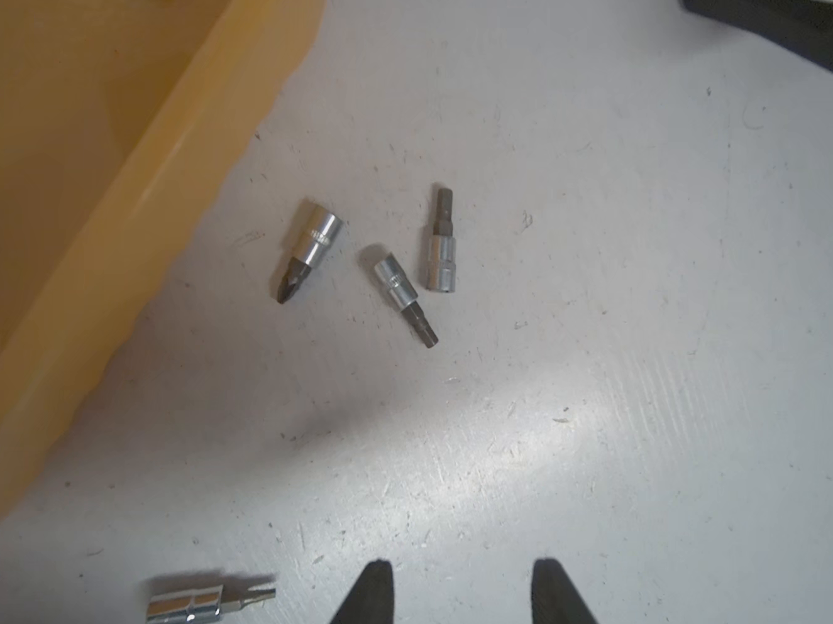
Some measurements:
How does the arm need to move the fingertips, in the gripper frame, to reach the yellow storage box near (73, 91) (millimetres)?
Left 108 millimeters, up 88 millimeters and forward 82 millimeters
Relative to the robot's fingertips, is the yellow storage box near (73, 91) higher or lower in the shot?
Higher
